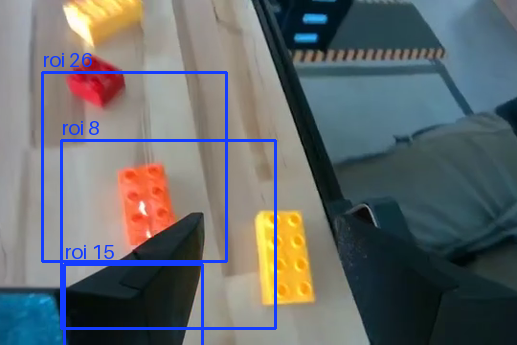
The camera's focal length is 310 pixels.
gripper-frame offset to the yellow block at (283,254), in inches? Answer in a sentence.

Head 0.6in right, 2.8in down and 3.5in forward.

